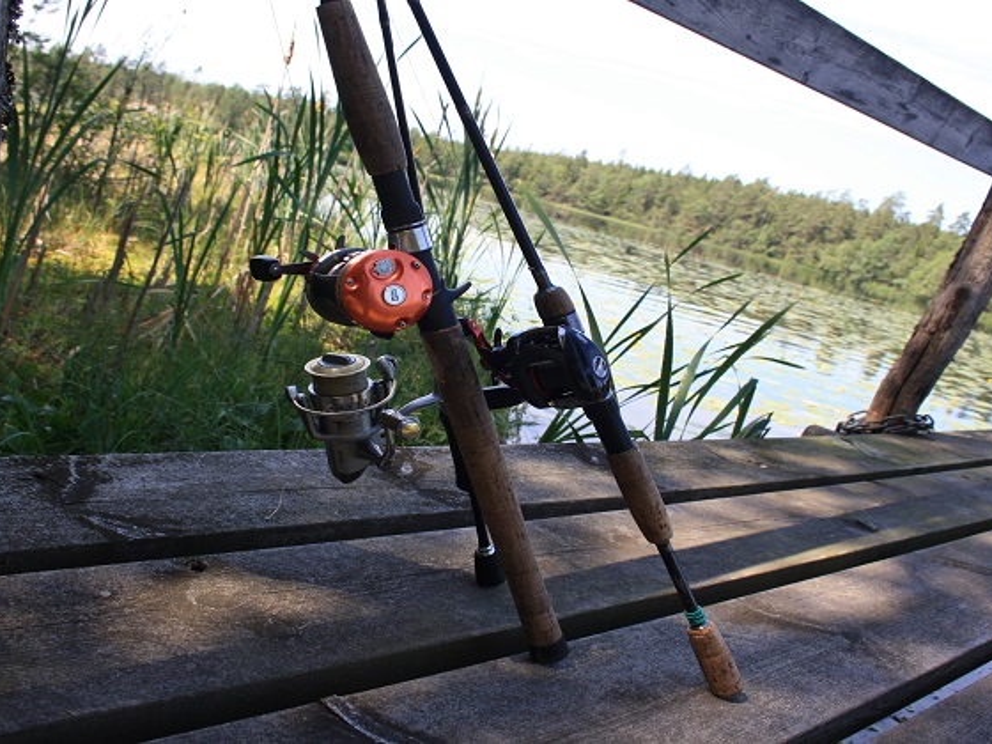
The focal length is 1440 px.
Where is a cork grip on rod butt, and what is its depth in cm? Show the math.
Pixel: (493, 489)
Edges: (440, 333), (553, 659)
Size in pixels = sqrt((553 - 440)^2 + (659 - 333)^2) = 345 px
True size: about 25.0 cm
Depth = focal length * true size / size in pixels = 1440 * 25.0 / 345 = 104.3 cm
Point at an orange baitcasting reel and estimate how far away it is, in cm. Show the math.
Pixel: (360, 286)
Edges: (252, 268), (429, 298)
Size in pixels = sqrt((429 - 252)^2 + (298 - 268)^2) = 180 px
True size: about 12.2 cm
Depth = focal length * true size / size in pixels = 1440 * 12.2 / 180 = 97.6 cm
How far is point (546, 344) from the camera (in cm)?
102.8
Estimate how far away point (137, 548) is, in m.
1.09
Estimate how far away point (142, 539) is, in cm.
109.6
